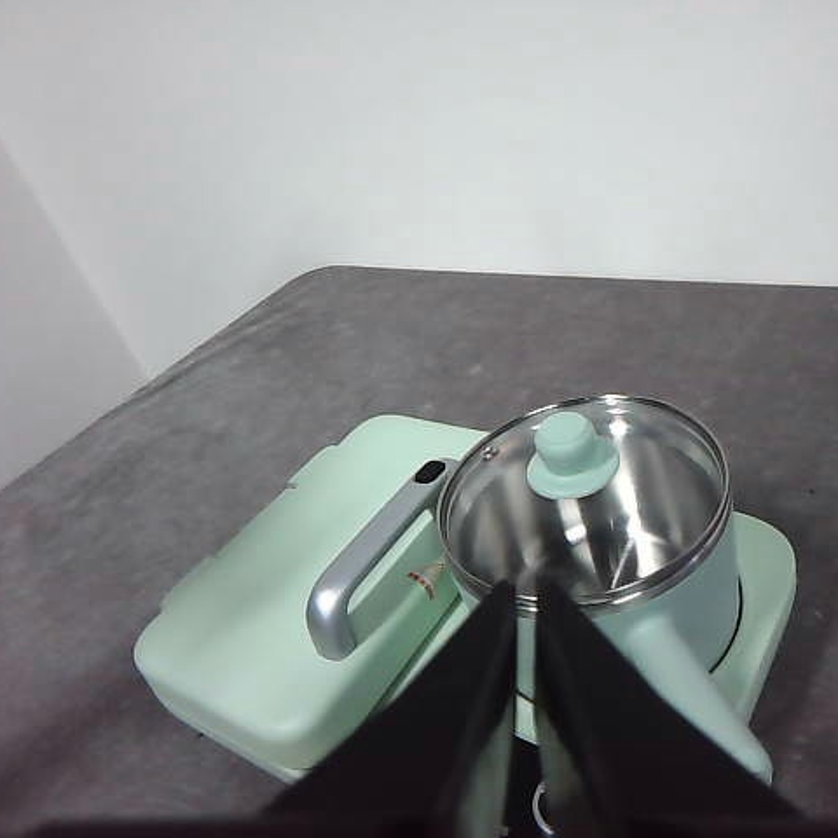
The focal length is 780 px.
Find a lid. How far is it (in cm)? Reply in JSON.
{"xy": [599, 493], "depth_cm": 40.9}
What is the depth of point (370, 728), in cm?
8.0
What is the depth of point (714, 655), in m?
0.41
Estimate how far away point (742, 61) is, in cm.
70.7
